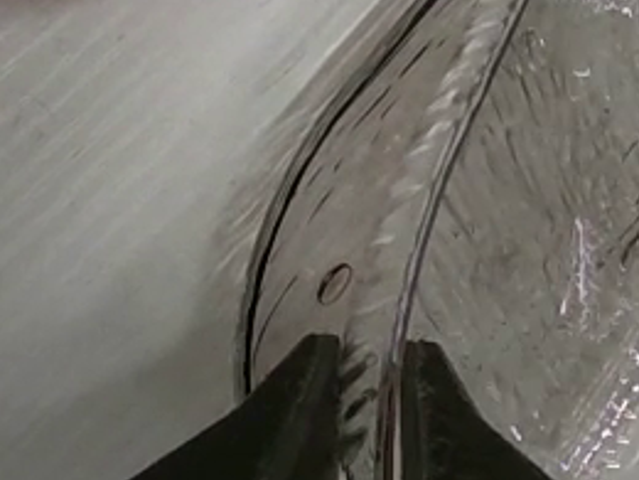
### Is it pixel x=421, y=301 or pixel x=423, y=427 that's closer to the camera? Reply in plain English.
Pixel x=423, y=427 is nearer the lens.

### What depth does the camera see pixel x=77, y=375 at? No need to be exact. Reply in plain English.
Looks like 163 mm.

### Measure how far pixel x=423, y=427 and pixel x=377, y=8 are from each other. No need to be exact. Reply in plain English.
About 97 mm.

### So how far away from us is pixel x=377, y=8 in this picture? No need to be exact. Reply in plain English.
That's 178 mm.

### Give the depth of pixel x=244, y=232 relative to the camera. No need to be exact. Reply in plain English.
Close to 174 mm.

